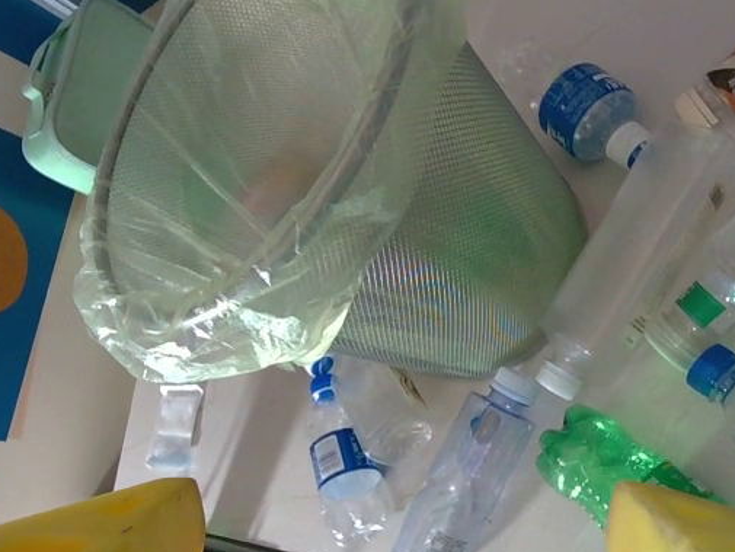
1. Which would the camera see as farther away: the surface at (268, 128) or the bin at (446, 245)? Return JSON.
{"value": "surface at (268, 128)"}
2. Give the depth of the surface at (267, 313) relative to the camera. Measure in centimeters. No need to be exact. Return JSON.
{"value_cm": 26}
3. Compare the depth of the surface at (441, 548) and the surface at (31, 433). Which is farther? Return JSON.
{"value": "surface at (31, 433)"}
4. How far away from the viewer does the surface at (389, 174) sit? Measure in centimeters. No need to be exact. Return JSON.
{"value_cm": 25}
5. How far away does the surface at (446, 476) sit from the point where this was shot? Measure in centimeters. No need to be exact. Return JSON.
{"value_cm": 43}
